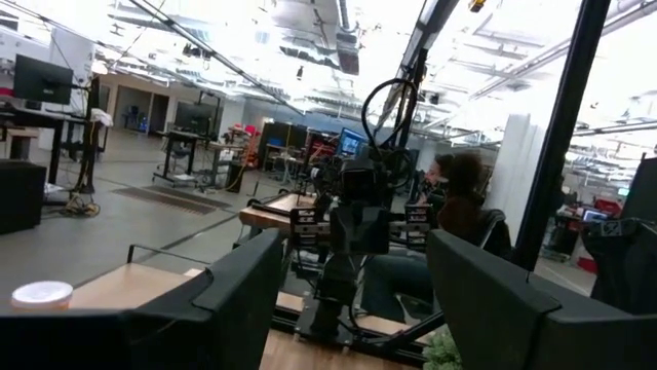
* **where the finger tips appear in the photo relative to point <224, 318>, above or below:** Above.
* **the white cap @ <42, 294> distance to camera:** 0.327 m.
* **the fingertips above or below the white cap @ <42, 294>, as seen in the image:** Above.
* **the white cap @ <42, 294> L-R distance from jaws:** Left 0.297 m.
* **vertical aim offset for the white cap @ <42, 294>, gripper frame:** Down 0.156 m.
